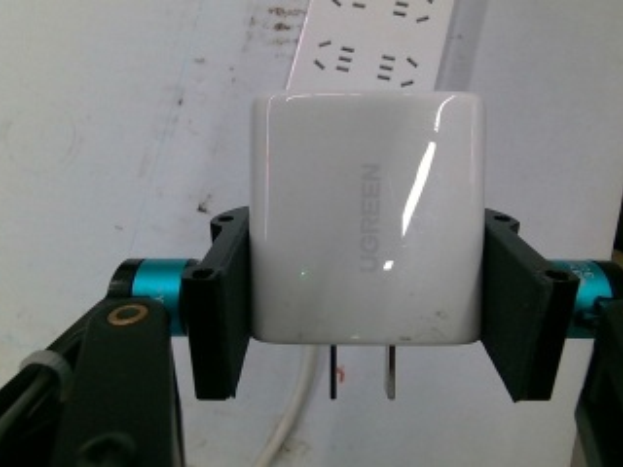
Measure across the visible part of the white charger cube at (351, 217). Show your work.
Actual size ≈ 4.8 cm
Edges: (252, 217), (481, 217)
Size in the image = 481 - 252 = 229 px
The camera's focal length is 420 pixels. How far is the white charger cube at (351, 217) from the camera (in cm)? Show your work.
Distance from the camera = focal length · actual size / size in the image = 420 · 4.8 / 229 = 8.8 cm
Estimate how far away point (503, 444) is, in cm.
25.2
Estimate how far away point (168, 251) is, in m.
0.277
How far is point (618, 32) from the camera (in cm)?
27.5
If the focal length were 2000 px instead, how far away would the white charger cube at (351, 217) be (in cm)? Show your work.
Distance from the camera = focal length · actual size / size in the image = 2000 · 4.8 / 229 = 41.9 cm
